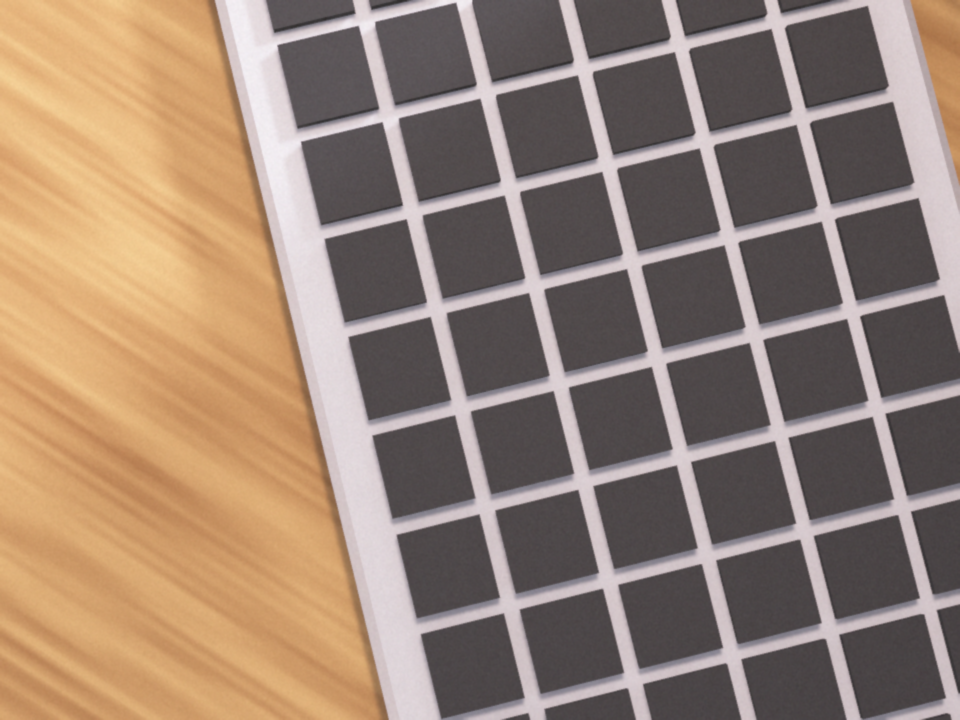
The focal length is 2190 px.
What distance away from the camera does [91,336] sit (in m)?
0.425

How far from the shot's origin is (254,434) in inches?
16.69

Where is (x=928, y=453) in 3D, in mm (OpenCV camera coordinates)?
(84, 18, 410)

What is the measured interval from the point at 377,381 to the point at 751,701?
0.092m

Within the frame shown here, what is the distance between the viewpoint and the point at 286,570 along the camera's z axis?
42.2 centimetres

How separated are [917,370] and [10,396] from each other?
174 mm

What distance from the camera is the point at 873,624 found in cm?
41.0

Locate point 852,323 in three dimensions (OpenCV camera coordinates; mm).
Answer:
(71, -7, 414)

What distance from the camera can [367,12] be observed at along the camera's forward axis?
417 millimetres

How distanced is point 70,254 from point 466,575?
10.0cm

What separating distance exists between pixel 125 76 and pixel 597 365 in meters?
0.109

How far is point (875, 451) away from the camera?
410mm

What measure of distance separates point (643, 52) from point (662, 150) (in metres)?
0.019

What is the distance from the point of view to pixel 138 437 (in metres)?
0.423

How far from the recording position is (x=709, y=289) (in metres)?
0.411

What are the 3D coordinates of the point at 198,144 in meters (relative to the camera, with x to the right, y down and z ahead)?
(-0.055, -0.042, 0.428)

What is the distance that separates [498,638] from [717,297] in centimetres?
7.6

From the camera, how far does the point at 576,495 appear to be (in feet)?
1.337
